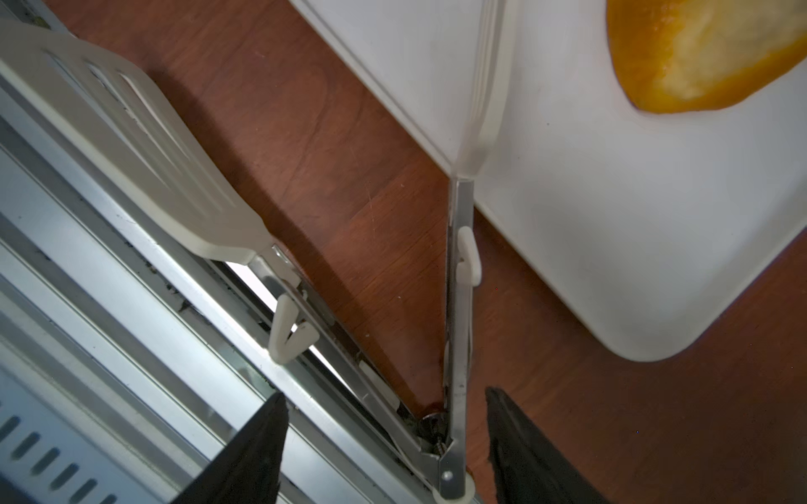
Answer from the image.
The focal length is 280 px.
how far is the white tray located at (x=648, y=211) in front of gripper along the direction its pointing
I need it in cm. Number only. 7.5
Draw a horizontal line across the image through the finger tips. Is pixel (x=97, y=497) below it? yes
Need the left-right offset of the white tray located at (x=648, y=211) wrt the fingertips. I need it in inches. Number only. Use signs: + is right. 5.2
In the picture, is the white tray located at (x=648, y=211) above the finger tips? yes
